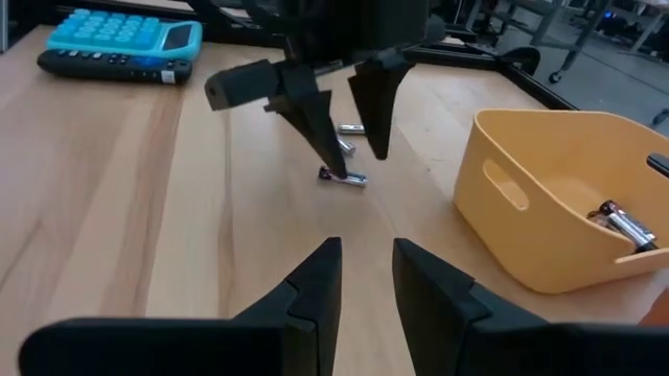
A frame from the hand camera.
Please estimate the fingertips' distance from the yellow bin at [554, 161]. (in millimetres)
318 mm.
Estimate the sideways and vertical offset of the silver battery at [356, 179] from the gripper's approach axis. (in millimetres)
8 mm to the right, then 42 mm down.
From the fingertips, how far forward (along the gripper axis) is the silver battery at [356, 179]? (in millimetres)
191 mm.
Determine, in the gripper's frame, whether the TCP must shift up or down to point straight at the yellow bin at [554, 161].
Down.
